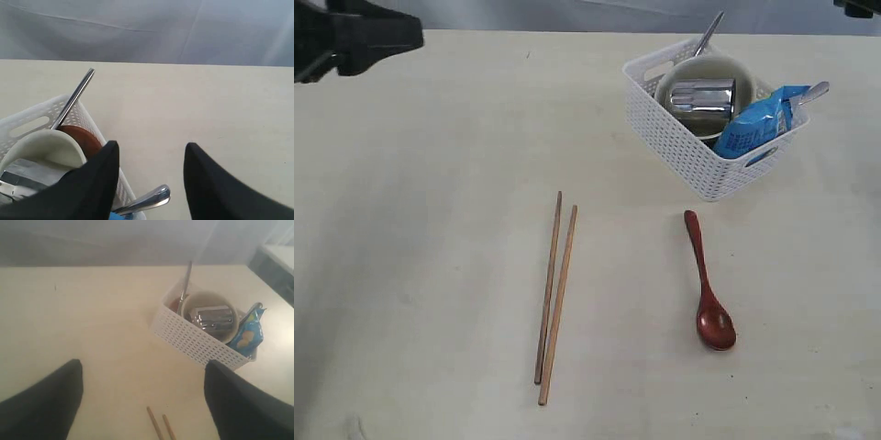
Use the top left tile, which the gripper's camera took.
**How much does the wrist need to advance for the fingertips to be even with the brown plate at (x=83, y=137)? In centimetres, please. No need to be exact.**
Around 17 centimetres

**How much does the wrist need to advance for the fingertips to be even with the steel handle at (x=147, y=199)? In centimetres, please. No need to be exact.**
Around 7 centimetres

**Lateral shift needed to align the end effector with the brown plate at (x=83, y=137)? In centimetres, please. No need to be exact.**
Left: 9 centimetres

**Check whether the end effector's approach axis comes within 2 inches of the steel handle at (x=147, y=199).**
No

